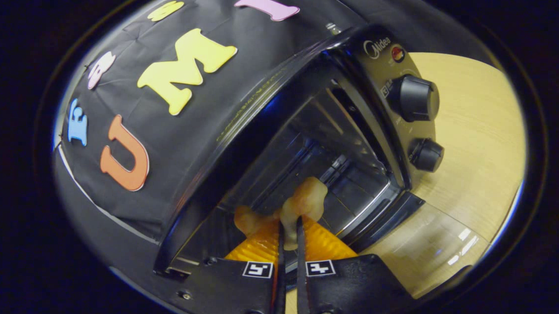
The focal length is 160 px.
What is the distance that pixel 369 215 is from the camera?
5.89 inches

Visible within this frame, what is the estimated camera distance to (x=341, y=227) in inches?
6.17

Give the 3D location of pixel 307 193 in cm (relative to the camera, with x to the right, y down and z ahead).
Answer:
(2.5, 3.8, 14.0)

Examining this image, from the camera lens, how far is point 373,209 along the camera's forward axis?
5.99 inches

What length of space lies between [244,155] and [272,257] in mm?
67

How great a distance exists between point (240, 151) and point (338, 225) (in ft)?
0.510

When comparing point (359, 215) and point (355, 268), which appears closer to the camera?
point (355, 268)

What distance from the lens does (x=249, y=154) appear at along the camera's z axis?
8.0 centimetres

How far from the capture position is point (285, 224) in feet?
0.388

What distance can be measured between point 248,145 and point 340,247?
8.6 cm

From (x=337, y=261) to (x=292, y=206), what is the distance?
78 millimetres

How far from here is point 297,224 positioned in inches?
4.44

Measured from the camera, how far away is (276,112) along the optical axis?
74 millimetres

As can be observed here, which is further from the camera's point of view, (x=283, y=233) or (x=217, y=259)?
(x=283, y=233)

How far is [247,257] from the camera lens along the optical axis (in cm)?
7.2

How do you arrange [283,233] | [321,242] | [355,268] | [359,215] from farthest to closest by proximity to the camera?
1. [359,215]
2. [283,233]
3. [321,242]
4. [355,268]

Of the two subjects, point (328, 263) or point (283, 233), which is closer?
point (328, 263)

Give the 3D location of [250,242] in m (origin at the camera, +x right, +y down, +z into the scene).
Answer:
(-0.019, 0.064, 0.090)

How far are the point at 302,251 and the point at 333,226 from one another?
10.9cm

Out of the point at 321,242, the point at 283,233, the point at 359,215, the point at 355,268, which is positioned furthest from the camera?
the point at 359,215

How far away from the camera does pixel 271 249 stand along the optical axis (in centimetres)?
8.2

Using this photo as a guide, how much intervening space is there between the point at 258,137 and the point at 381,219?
179 millimetres

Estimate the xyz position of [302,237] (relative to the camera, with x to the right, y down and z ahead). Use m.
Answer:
(0.015, 0.060, 0.092)
